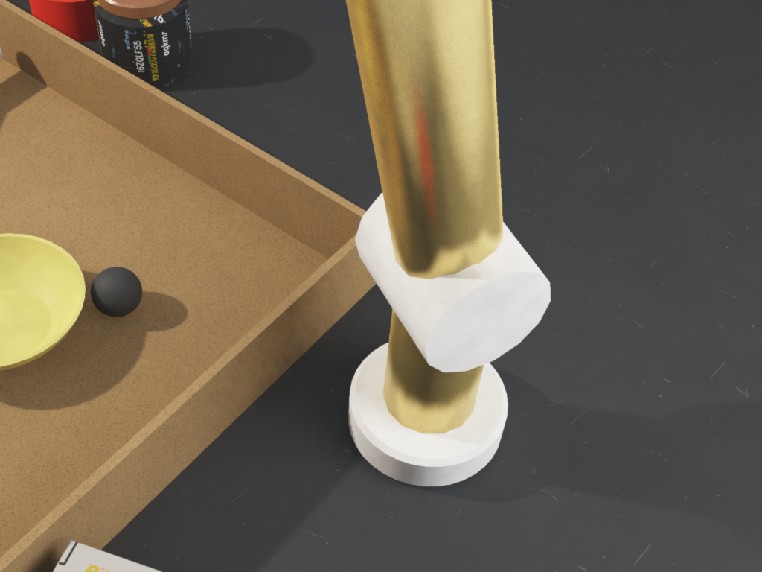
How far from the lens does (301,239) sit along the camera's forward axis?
92.7 cm

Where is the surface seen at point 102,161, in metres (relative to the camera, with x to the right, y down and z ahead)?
(-0.252, -0.113, 0.979)

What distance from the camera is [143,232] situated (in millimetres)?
926

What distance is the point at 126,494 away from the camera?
0.726 meters

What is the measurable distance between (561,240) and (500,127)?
0.153 m

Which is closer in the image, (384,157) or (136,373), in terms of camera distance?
(384,157)

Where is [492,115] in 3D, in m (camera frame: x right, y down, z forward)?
(0.058, -0.088, 0.560)

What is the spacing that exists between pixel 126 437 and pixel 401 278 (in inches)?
10.45

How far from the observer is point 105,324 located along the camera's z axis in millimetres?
859

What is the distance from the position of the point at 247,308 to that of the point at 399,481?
0.644ft

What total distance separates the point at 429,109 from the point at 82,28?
2.179ft

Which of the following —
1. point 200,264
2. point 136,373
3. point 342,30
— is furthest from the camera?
point 342,30

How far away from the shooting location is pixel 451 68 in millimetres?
507

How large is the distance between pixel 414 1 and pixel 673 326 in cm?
51.0

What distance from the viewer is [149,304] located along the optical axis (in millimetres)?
874

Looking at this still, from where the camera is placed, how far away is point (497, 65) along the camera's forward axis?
1.111 m

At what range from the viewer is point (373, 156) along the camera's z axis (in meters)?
1.011

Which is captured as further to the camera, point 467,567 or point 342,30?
point 342,30

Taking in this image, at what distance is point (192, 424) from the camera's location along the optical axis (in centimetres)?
75.6

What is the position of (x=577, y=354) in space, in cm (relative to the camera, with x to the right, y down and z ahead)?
(15.8, 5.5, 87.3)

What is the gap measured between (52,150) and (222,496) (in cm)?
39.4

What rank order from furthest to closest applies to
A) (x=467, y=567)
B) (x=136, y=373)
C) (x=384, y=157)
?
(x=136, y=373)
(x=467, y=567)
(x=384, y=157)

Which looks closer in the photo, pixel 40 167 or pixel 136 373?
pixel 136 373
